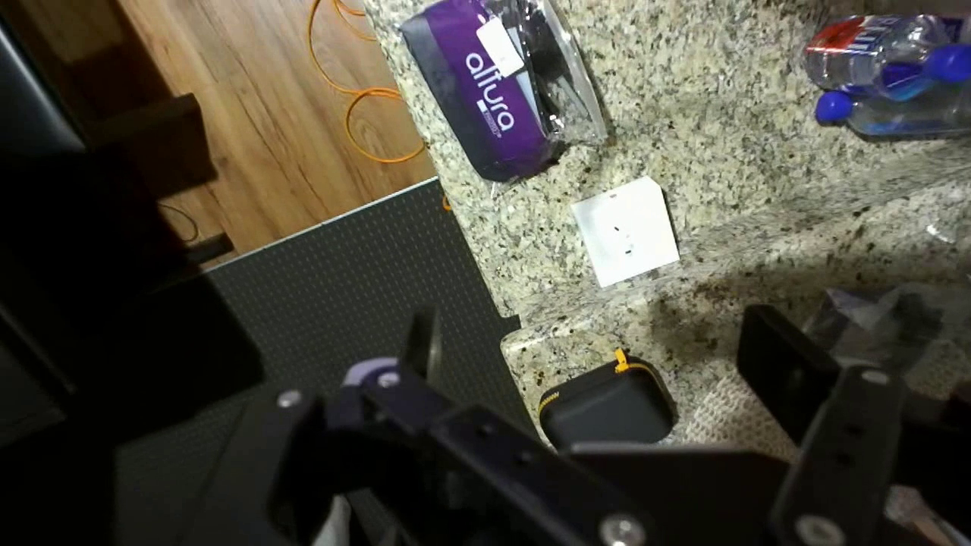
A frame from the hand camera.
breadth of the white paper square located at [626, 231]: 4.0 inches.
